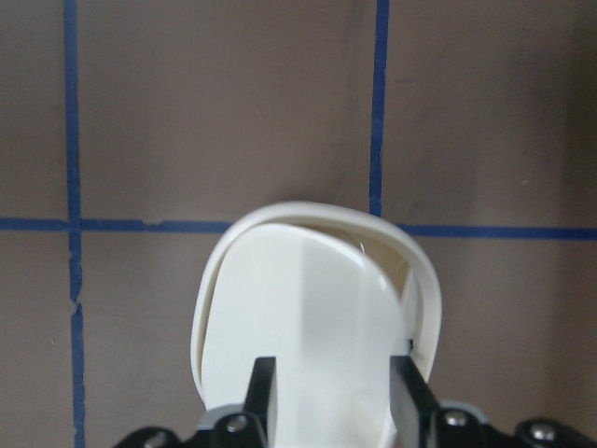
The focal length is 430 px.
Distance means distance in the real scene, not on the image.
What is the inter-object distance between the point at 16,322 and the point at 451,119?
0.395m

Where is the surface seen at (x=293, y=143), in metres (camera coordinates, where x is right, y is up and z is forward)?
(-0.009, 0.063, 0.349)

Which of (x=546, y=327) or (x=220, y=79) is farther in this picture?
(x=546, y=327)

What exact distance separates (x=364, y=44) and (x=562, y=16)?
163 mm

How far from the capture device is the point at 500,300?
0.372 metres

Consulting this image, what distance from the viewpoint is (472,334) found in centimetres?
37.4

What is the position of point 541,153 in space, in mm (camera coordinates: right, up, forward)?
(198, 56, 359)

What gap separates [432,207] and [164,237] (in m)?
0.223

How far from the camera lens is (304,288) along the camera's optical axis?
0.223 m

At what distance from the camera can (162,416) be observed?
37.1 cm

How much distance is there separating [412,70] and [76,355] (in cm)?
36.4

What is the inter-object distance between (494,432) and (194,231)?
0.282 metres

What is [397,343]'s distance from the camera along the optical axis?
0.693 ft

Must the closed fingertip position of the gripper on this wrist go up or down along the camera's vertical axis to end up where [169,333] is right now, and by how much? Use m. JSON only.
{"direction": "down", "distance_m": 0.035}

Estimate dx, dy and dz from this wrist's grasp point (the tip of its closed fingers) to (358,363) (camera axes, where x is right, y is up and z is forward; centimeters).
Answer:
(1.7, -1.2, 5.9)

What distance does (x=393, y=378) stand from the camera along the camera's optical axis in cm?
14.7

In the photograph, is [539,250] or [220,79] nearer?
[220,79]

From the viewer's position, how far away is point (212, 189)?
1.151 ft

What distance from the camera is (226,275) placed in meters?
0.231

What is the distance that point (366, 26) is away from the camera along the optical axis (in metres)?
0.341

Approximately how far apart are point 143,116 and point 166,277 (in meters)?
0.131

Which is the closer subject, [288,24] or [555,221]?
[288,24]

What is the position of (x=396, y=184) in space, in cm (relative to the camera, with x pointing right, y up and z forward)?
(7.7, 3.0, 35.7)

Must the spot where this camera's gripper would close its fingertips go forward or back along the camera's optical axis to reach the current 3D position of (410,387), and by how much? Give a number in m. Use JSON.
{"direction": "back", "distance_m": 0.030}

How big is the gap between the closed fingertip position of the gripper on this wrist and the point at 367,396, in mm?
63
